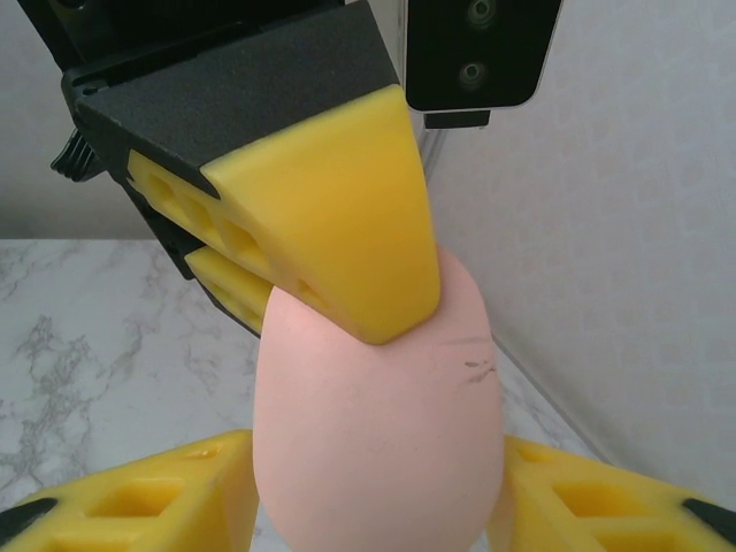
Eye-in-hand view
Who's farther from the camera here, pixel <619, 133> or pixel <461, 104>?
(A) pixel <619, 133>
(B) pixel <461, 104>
A
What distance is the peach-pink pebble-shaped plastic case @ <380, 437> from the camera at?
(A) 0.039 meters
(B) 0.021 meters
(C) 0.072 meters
C
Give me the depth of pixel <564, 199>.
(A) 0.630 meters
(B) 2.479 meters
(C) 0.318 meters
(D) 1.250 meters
A
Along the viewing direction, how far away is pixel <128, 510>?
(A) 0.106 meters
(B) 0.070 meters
B
